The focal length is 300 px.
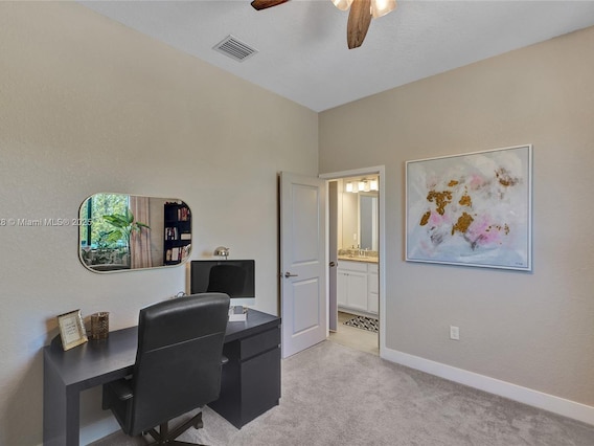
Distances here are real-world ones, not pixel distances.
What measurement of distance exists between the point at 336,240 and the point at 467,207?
5.49 ft

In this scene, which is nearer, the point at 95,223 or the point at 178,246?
the point at 95,223

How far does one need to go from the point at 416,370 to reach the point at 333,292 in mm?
1355

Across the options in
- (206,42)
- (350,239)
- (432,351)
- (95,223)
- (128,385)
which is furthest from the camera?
(350,239)

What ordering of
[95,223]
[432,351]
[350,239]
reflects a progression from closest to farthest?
[95,223], [432,351], [350,239]

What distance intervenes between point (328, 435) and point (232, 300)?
1157mm

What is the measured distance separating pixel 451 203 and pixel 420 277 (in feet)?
2.53

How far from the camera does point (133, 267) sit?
212cm

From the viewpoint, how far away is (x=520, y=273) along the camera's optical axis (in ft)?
7.87

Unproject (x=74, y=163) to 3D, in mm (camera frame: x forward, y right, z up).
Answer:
(1875, -1425, 378)

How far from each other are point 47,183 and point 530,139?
3429 mm

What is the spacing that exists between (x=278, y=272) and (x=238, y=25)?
226cm

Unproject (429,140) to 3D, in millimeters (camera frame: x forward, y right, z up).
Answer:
(2875, 1275, 792)

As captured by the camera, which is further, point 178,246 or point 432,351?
point 432,351

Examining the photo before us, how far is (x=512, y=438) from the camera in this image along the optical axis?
6.48 ft

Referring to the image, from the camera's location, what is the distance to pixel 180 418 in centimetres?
216

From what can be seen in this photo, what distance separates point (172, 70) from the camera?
236 cm

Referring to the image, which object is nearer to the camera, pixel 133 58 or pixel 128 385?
pixel 128 385

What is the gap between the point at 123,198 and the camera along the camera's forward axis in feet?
6.82

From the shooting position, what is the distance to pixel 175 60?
237 cm

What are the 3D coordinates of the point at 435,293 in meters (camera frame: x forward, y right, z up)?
(2.84, 1.32, -0.67)

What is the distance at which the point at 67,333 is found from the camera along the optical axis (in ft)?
5.62

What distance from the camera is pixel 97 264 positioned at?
6.43 feet
